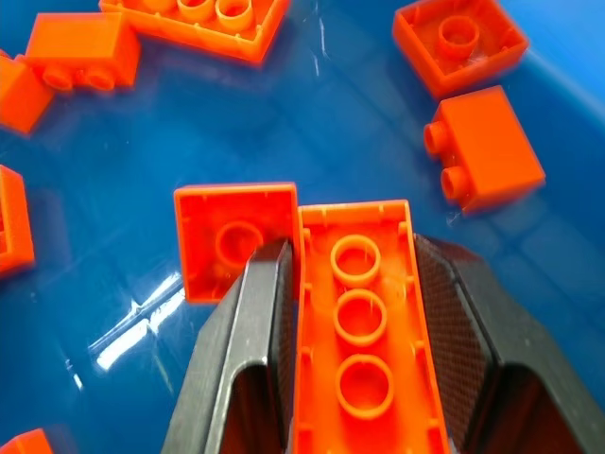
Prompt: What's the spatial distance between the upturned orange brick located at column 363, row 340 and pixel column 515, row 229 in centimetres? Just the number.
Response: 6.4

Prompt: Who's closer to the camera, the square orange brick located at column 222, row 237 or the upturned orange brick located at column 363, row 340?
Response: upturned orange brick

Prompt: Estimate depth: pixel column 447, row 45. Measure in centimetres. Just the number.
Response: 12.1

Prompt: At what distance from the camera does pixel column 89, row 270 appear in centimetres? Just the number.
Response: 12.6

Prompt: Which one is more in the foreground, pixel column 190, row 265 or pixel column 207, row 55?
Response: pixel column 190, row 265

Prompt: Pixel column 131, row 375 from the square orange brick located at column 222, row 237, distance in centimetres? Just the number.
Response: 5.3

